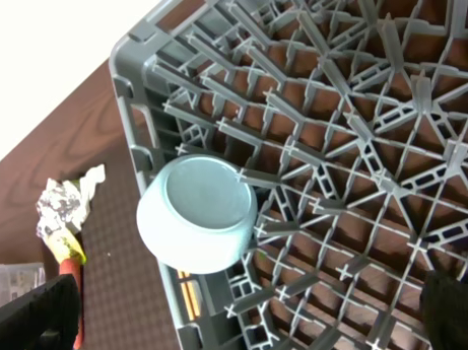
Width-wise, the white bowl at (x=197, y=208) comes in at ten centimetres.
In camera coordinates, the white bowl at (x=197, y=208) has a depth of twenty-nine centimetres.
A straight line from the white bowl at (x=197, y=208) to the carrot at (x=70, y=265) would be thirty-four centimetres long.
